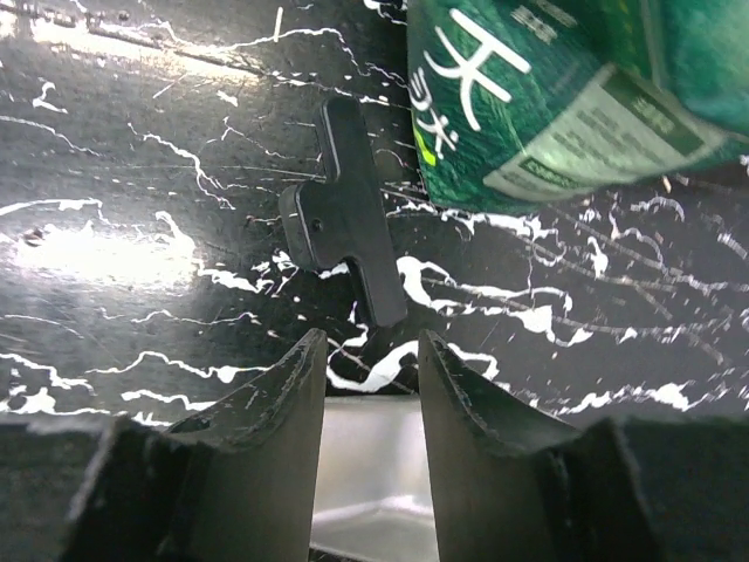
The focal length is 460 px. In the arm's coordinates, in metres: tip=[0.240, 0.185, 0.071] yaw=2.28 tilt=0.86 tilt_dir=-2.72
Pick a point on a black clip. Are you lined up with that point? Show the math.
Black clip: at (334, 219)
Going straight down, the gripper lands at: (333, 322)
Offset right in the picture ≈ -0.003 m
Offset up in the picture ≈ 0.044 m
Picture right, in the arm's axes = (cos(yaw), sin(yaw)) = (cos(2.28), sin(2.28)) = (-0.651, 0.759)
Picture up, in the arm's axes = (-sin(yaw), cos(yaw)) = (-0.759, -0.651)
Move = offset right * picture right + offset up * picture up = -0.003 * (-0.651, 0.759) + 0.044 * (-0.759, -0.651) = (-0.031, -0.031) m
New position = tip + move = (0.240, 0.185) + (-0.031, -0.031) = (0.209, 0.154) m
Length of the move = sqrt((-0.031)^2 + (-0.031)^2) = 0.044 m
Lined up (within 0.02 m)? 0.044 >= 0.02, so no
